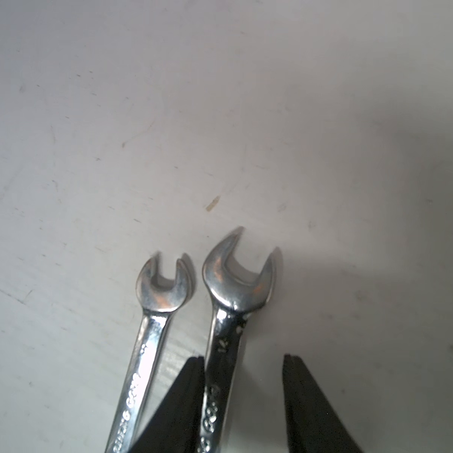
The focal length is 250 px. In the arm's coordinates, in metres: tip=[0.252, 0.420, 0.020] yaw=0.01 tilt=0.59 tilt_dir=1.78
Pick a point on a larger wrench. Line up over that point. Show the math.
Larger wrench: at (240, 282)
Going straight down, the gripper lands at: (243, 362)
Offset right in the image ≈ -0.002 m
Offset up in the image ≈ 0.030 m
Image right, in the arm's axes = (cos(yaw), sin(yaw)) = (cos(0.01), sin(0.01)) = (1.000, 0.010)
Image up, in the arm's axes = (-sin(yaw), cos(yaw)) = (-0.010, 1.000)
Move = offset right * image right + offset up * image up = -0.002 * (1.000, 0.010) + 0.030 * (-0.010, 1.000) = (-0.002, 0.030) m
Target = tip + move = (0.252, 0.420) + (-0.002, 0.030) = (0.250, 0.450) m
Length of the move = sqrt((-0.002)^2 + 0.030^2) = 0.030 m
Lined up to begin with (within 0.02 m)? 0.030 >= 0.02, so no
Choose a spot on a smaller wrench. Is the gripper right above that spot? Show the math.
Smaller wrench: at (165, 293)
Going straight down, the gripper lands at: (243, 362)
Offset right in the image ≈ -0.032 m
Offset up in the image ≈ 0.025 m
Image right, in the arm's axes = (cos(yaw), sin(yaw)) = (cos(0.01), sin(0.01)) = (1.000, 0.010)
Image up, in the arm's axes = (-sin(yaw), cos(yaw)) = (-0.010, 1.000)
Move = offset right * image right + offset up * image up = -0.032 * (1.000, 0.010) + 0.025 * (-0.010, 1.000) = (-0.032, 0.025) m
Target = tip + move = (0.252, 0.420) + (-0.032, 0.025) = (0.220, 0.445) m
Length of the move = sqrt((-0.032)^2 + 0.025^2) = 0.041 m
Lined up (within 0.02 m)? 0.041 >= 0.02, so no
